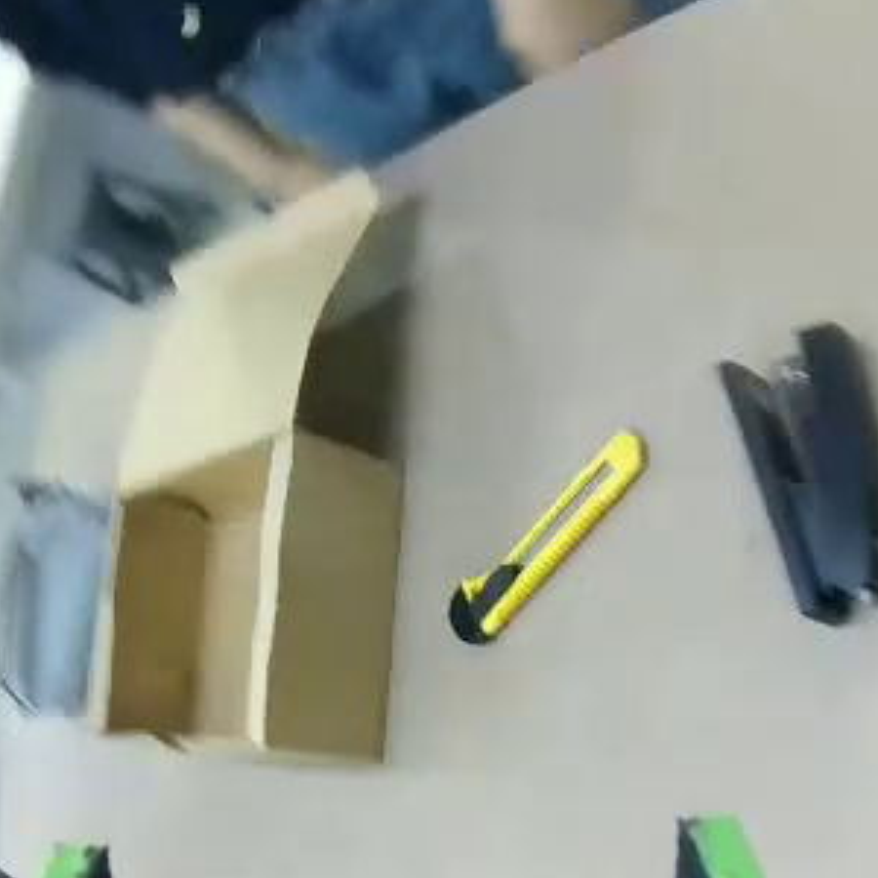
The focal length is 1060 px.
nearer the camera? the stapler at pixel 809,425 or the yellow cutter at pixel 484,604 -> Going with the stapler.
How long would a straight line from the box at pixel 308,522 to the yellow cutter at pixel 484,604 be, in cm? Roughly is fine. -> Looks like 11 centimeters.
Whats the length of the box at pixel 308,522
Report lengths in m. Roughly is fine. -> 0.38 meters, roughly.
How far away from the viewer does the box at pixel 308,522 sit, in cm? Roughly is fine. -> 60 centimeters from the camera.
